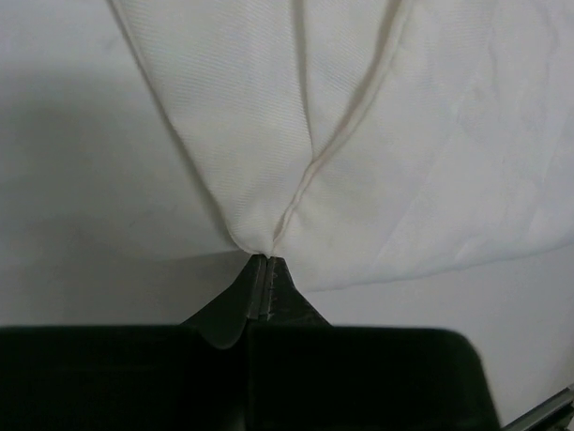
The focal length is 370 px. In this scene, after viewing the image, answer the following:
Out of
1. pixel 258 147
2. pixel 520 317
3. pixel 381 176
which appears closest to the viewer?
pixel 258 147

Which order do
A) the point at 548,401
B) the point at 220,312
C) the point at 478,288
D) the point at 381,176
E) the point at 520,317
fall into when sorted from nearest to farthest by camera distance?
the point at 220,312
the point at 381,176
the point at 478,288
the point at 520,317
the point at 548,401

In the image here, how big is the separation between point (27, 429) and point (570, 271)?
1.406 feet

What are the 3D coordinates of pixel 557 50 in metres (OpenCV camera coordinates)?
(0.151, -0.092, 0.207)

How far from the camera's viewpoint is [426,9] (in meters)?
0.15

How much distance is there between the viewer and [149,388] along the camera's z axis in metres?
0.03

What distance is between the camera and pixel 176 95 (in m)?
0.12

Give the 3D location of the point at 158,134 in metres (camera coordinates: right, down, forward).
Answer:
(-0.043, -0.027, 0.123)

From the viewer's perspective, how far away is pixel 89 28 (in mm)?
104

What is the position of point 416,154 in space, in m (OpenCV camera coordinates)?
(0.064, -0.030, 0.182)

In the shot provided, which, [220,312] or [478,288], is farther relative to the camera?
[478,288]

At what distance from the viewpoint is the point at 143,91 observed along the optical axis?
0.12m

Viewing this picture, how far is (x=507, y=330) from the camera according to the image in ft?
1.06

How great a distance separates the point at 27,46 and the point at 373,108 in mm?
123

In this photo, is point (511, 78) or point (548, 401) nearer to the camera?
point (511, 78)

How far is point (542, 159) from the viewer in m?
0.23

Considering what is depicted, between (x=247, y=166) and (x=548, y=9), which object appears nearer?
(x=247, y=166)

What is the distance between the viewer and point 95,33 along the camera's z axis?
10.5 cm

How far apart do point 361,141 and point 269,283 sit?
8.3 centimetres

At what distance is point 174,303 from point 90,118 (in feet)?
0.25

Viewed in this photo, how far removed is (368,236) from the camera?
0.598 feet

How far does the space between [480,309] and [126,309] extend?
0.26 m

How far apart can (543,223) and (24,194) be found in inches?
11.91
